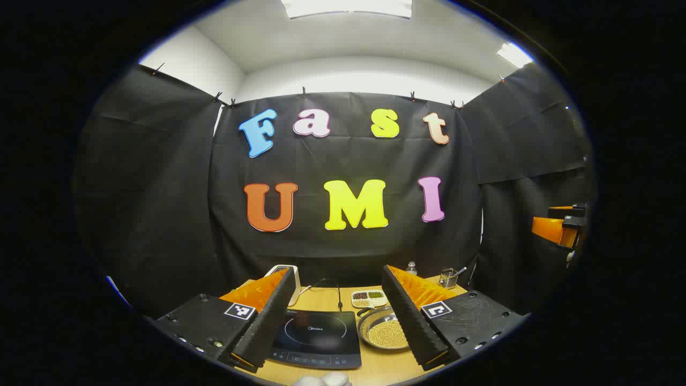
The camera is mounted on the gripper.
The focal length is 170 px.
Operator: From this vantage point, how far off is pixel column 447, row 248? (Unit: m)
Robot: 0.84 meters
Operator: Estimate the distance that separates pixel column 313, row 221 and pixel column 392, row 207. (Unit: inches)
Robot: 17 inches
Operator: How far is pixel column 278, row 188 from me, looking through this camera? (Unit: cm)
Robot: 87 centimeters
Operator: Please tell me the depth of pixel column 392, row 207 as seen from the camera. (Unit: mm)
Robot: 890 millimeters
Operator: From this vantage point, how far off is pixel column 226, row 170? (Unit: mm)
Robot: 852 millimeters
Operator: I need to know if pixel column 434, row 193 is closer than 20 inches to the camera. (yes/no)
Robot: no
